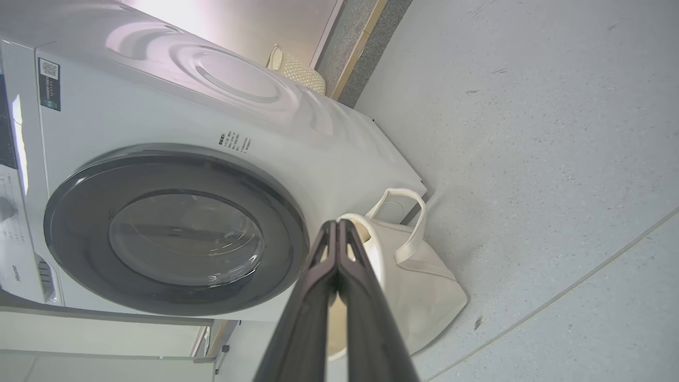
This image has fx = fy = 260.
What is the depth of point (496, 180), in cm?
51.3
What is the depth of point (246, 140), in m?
0.441
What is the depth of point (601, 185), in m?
0.367
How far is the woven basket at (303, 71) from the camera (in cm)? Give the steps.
Real size ≈ 24.5 cm
Endpoints: (269, 54), (325, 82)
Apparent size = √((325 - 269)² + (82 - 54)²) = 63 px
Depth = focal length · real size / apparent size = 260 · 24.5 / 63 = 101.1 cm
